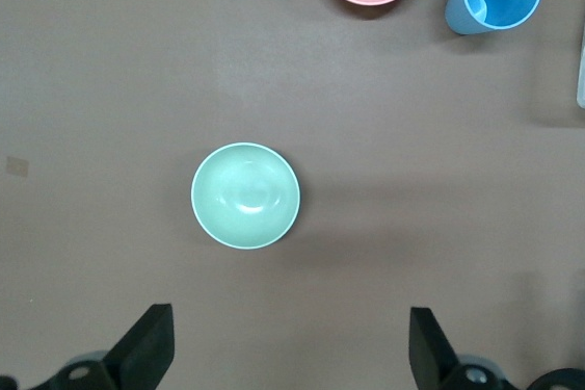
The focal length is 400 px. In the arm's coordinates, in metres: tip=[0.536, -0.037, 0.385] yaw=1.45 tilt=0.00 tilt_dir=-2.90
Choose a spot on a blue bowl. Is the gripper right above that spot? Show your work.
Blue bowl: at (246, 190)
Where the gripper would land: (311, 180)
Gap right in the image ≈ -0.086 m
Gap up in the image ≈ -0.011 m
Image right, in the arm's axes = (cos(yaw), sin(yaw)) = (cos(1.45), sin(1.45)) = (0.121, 0.993)
Image up, in the arm's axes = (-sin(yaw), cos(yaw)) = (-0.993, 0.121)
Move = gap right × image right + gap up × image up = -0.086 × (0.121, 0.993) + (-0.011) × (-0.993, 0.121) = (0.001, -0.087) m
Goal = tip + move = (0.536, -0.037) + (0.001, -0.087) = (0.537, -0.124) m
Distance to move = √(0.001² + (-0.087)²) = 0.087 m
Lined up (within 0.02 m)? 0.087 ≥ 0.02, so no
